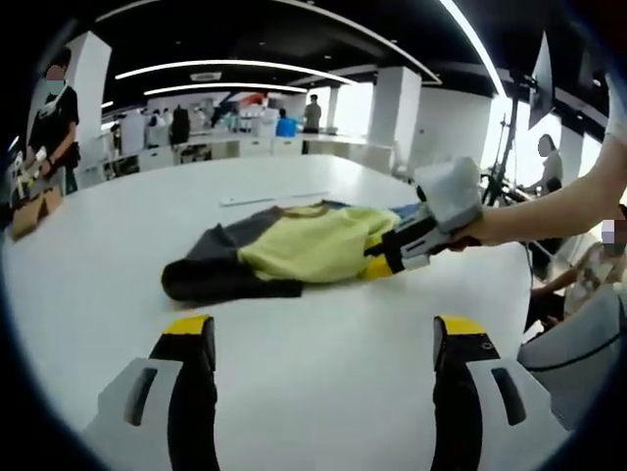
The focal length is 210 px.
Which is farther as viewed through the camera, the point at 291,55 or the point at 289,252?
the point at 291,55

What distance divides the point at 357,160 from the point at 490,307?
122.52 inches

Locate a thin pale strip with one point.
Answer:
(274, 198)

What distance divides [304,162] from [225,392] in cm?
93.7

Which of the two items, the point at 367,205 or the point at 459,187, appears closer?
the point at 459,187

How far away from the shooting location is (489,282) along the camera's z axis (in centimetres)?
28.1

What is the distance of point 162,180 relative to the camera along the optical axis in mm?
578

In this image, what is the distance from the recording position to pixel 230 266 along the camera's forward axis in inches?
9.04

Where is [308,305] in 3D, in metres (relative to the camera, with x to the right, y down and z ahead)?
(-0.016, 0.084, 0.224)

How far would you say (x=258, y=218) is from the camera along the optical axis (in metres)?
0.39

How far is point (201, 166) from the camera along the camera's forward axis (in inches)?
29.52

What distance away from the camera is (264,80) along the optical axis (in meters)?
5.14

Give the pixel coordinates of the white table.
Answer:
[98, 294]

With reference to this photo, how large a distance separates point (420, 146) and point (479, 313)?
516.2cm

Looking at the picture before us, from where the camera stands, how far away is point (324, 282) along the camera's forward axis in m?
0.25

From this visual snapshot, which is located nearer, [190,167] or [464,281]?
[464,281]

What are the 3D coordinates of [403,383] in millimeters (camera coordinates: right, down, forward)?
(75, 141, 143)

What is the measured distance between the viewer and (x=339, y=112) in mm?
5462

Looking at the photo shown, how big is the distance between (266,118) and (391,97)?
299.5cm
